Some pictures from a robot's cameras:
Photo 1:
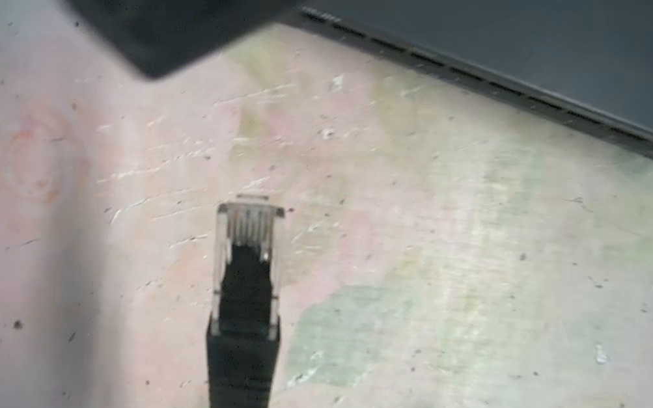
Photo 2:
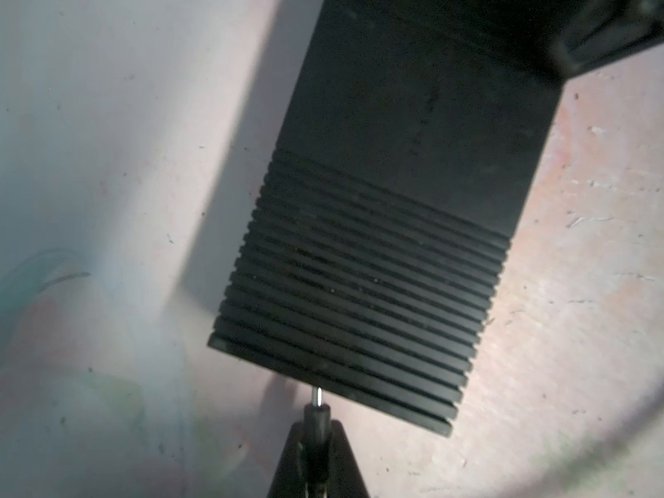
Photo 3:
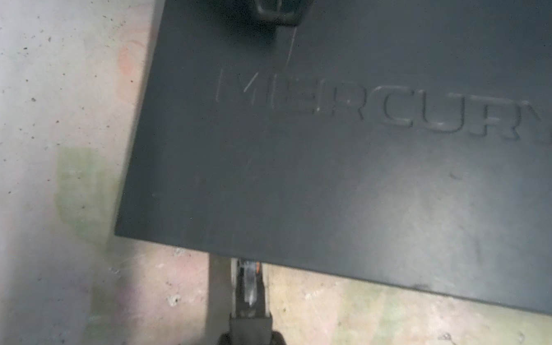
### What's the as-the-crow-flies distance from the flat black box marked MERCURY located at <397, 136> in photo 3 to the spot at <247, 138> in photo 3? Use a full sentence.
Measured point to point, the flat black box marked MERCURY located at <397, 136> in photo 3 and the spot at <247, 138> in photo 3 are 53 millimeters apart.

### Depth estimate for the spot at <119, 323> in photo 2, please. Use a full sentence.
The camera depth at the spot at <119, 323> in photo 2 is 91 millimeters.

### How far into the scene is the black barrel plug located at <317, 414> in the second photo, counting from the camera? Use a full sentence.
The distance between the lens and the black barrel plug located at <317, 414> in the second photo is 77 millimeters.

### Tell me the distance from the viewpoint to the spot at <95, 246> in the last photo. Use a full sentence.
Relative to the camera, the spot at <95, 246> in the last photo sits at a depth of 104 millimeters.

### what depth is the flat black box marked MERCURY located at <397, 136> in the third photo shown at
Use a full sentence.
The camera depth at the flat black box marked MERCURY located at <397, 136> in the third photo shown is 103 millimeters.

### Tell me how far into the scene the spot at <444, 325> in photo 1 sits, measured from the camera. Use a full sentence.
Along the camera's viewing axis, the spot at <444, 325> in photo 1 is 177 millimeters out.

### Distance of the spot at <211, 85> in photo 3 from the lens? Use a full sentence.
From where the picture was taken, the spot at <211, 85> in photo 3 is about 106 millimeters away.

